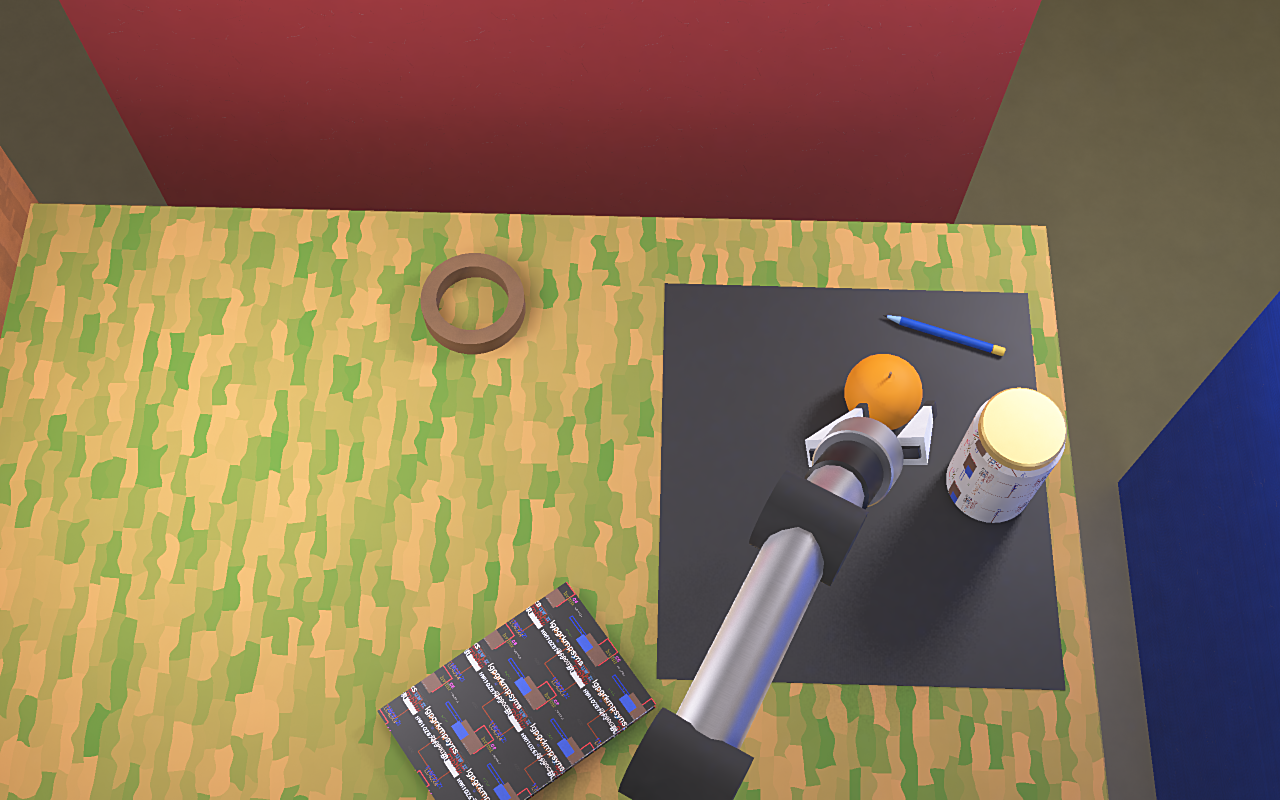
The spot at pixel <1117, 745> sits 2.16 m from the camera.
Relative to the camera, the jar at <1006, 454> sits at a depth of 1.34 m.
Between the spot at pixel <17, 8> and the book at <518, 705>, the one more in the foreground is the book at <518, 705>.
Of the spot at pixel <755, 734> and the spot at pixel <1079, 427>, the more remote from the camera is the spot at pixel <1079, 427>.
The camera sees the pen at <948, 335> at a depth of 1.54 m.
